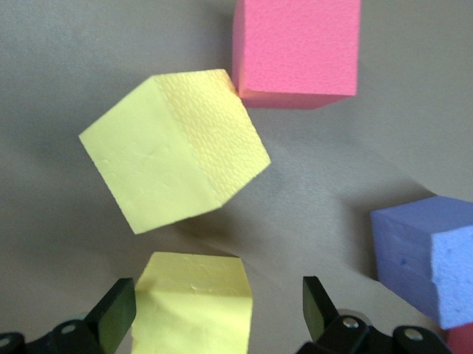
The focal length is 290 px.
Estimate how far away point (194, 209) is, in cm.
12.6
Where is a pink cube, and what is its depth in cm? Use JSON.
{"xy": [296, 46], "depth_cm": 14.3}
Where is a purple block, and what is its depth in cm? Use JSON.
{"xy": [423, 236], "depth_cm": 16.4}
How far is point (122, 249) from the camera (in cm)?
20.0
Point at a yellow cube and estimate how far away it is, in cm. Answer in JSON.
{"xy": [178, 147], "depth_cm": 11.9}
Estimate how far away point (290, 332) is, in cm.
21.9
